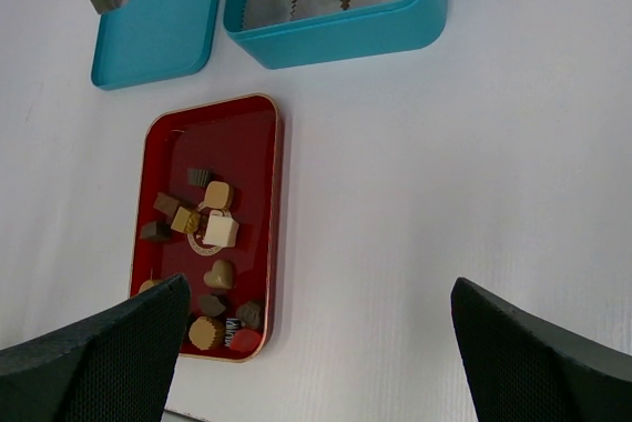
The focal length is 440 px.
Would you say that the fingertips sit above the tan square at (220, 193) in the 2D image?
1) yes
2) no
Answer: 2
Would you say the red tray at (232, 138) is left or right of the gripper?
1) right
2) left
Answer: 2
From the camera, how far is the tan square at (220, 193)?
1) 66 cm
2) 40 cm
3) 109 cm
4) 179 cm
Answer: 2
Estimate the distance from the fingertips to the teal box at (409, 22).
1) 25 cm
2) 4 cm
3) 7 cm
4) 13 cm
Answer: 1
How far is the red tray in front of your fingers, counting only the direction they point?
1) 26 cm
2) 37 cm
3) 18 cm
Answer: 1
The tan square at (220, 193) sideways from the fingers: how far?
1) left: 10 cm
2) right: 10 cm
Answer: 1
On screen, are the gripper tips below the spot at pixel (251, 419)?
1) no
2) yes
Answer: 1
